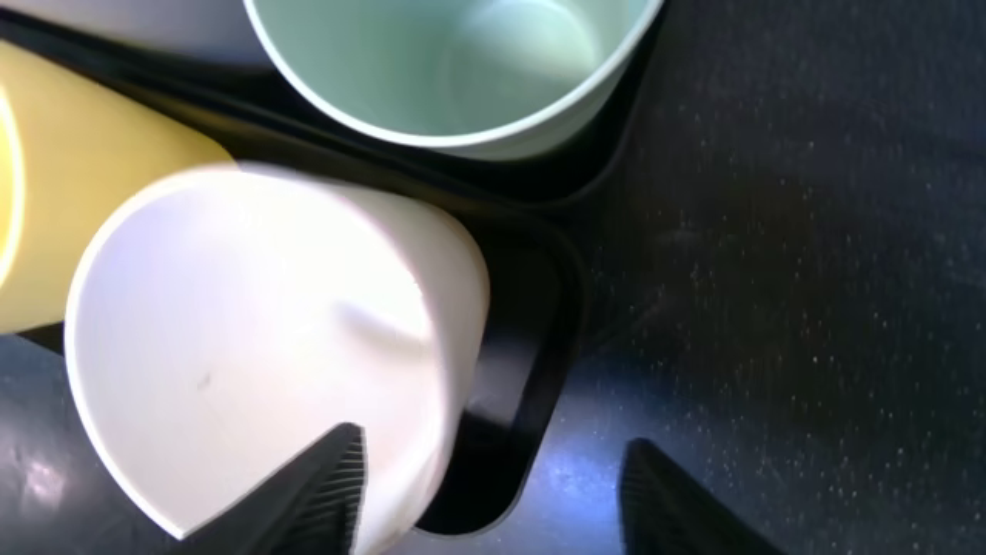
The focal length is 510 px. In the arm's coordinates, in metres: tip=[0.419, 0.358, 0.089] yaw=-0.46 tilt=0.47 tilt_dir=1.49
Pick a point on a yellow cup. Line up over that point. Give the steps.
Yellow cup: at (90, 147)
Spot straight below the gripper: (531, 361)
Offset right in the image: about -0.091 m
Offset up in the image: about 0.058 m
Image right, in the arm's axes = (cos(yaw), sin(yaw)) = (cos(-0.46), sin(-0.46)) = (0.896, -0.444)
Image up, in the arm's axes = (-sin(yaw), cos(yaw)) = (0.444, 0.896)
Move = offset right * image right + offset up * image up = -0.091 * (0.896, -0.444) + 0.058 * (0.444, 0.896) = (-0.056, 0.092) m
New position = tip + move = (0.419, 0.358) + (-0.056, 0.092) = (0.363, 0.450) m
Distance to move = sqrt((-0.056)^2 + 0.092^2) = 0.108 m
Lined up already (within 0.02 m)? 0.108 >= 0.02, so no
